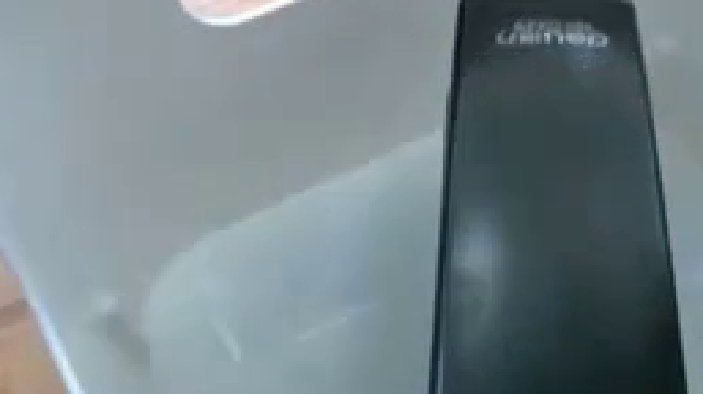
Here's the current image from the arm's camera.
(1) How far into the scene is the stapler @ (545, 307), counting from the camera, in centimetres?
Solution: 9.6 centimetres
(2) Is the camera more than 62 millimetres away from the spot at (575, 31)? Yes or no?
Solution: yes
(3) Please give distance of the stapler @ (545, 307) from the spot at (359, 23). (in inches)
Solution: 3.3 inches
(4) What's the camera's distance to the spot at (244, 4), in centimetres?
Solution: 23.5 centimetres
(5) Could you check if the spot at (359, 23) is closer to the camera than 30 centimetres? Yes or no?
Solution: yes
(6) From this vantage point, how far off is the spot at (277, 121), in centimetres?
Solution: 17.5 centimetres
